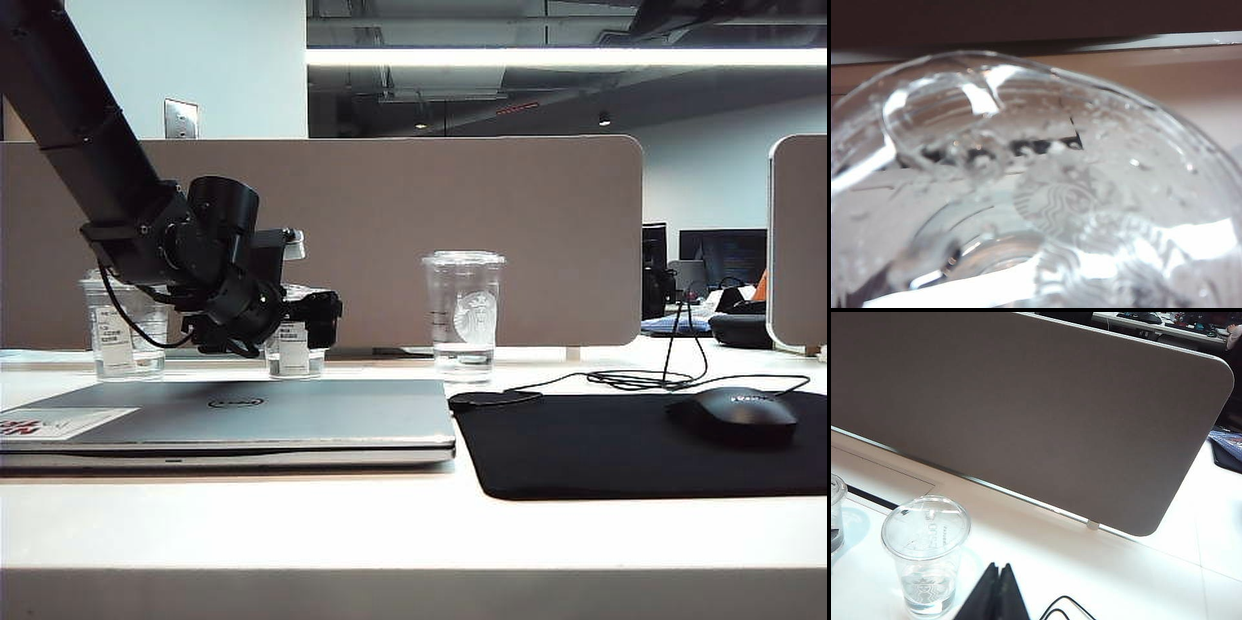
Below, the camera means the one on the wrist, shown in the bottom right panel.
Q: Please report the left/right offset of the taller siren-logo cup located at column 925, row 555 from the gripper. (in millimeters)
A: From here, 102 mm to the left.
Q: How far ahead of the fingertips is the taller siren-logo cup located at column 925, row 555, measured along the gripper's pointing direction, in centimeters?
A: Close to 15.4 cm.
